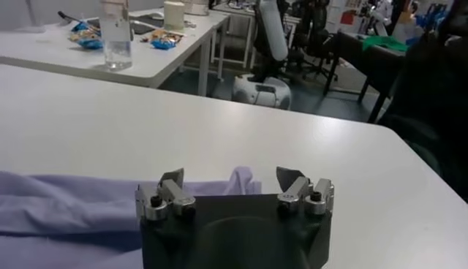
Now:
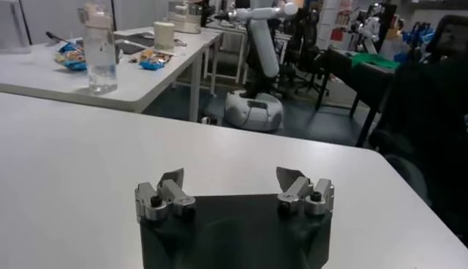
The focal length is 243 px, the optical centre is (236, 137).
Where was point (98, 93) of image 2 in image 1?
[114, 69]
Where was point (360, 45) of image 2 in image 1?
[371, 29]
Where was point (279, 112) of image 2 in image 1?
[287, 97]
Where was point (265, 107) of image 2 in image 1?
[273, 91]
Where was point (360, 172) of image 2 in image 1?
[373, 146]
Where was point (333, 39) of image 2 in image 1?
[343, 23]
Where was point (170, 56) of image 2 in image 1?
[181, 36]
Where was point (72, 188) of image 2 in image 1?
[100, 152]
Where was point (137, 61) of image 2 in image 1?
[148, 41]
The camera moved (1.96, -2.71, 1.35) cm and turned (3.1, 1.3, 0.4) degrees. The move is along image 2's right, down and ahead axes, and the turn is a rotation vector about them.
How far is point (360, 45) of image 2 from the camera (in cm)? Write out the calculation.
In image 1: (371, 29)
Lens distortion: small
Without the rotation = (371, 29) rotated by (-3.1, -1.3, -0.4) degrees = (360, 45)
Parallax in x = 360 - 360 = 0 px, too small to triangulate
Depth: about 520.4 cm
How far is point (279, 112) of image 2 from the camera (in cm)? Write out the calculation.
In image 1: (287, 97)
Lens distortion: small
Without the rotation = (287, 97) rotated by (-3.1, -1.3, -0.4) degrees = (281, 110)
Parallax in x = 281 - 279 = 2 px, too small to triangulate
Depth: about 229.2 cm
